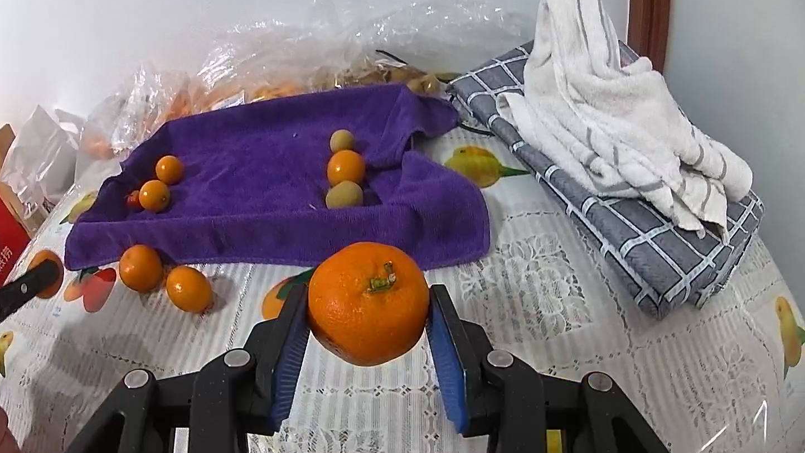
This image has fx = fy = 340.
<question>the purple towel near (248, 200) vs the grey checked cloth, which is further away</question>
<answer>purple towel</answer>
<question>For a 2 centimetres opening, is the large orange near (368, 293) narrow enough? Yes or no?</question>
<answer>no</answer>
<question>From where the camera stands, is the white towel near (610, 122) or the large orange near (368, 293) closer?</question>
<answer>large orange</answer>
